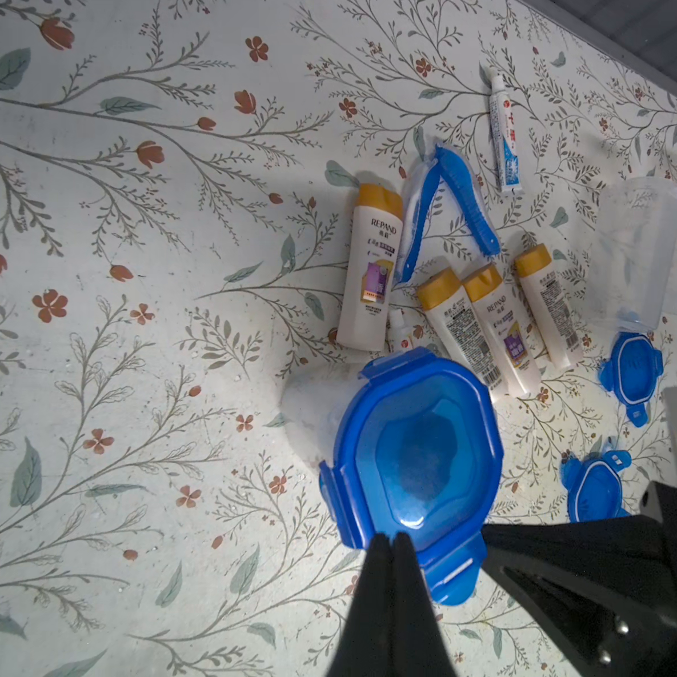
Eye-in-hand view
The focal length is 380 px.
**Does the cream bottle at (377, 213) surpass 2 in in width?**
No

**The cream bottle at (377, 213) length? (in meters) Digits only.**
0.118

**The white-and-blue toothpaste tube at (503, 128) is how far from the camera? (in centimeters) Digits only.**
36.7

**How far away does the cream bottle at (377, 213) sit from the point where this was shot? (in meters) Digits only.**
0.291

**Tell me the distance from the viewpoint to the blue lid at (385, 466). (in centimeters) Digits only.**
14.7

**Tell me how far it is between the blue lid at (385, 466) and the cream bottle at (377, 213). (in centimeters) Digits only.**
19.6

